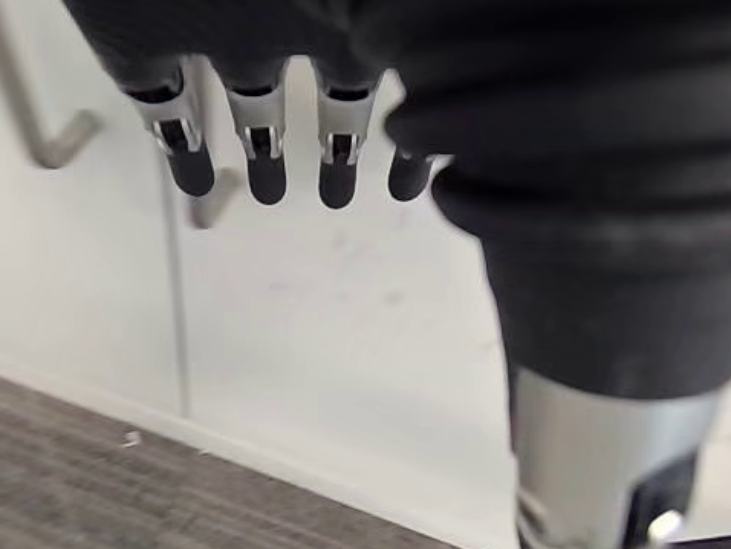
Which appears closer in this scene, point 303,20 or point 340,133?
point 303,20

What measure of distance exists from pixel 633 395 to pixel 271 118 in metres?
0.126

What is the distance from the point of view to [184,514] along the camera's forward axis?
55.8 cm

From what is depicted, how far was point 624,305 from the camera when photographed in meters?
0.067

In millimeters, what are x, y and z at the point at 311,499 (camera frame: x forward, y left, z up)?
(596, 68, -280)

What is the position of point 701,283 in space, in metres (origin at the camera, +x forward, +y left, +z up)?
(0.063, -0.043, -0.001)

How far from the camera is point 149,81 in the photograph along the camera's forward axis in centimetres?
10.3

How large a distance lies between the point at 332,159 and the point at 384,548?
579 mm

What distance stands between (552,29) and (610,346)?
0.045 metres

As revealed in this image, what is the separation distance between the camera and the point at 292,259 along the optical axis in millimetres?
286

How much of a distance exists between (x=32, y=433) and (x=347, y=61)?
0.661m

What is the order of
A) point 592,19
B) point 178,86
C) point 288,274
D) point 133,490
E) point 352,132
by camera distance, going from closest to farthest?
point 592,19 → point 178,86 → point 352,132 → point 288,274 → point 133,490

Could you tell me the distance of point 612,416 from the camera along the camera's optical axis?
78 mm

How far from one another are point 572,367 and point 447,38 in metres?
0.052

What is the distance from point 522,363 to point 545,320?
12mm

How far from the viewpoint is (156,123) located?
0.451 feet

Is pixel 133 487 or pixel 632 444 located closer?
pixel 632 444

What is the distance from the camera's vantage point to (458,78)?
60 mm

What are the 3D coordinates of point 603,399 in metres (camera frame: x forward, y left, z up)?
(0.077, -0.037, -0.019)

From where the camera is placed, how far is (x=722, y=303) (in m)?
0.066

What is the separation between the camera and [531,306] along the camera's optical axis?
0.074m

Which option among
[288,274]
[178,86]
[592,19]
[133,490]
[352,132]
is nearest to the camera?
[592,19]

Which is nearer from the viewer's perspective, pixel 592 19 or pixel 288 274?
pixel 592 19
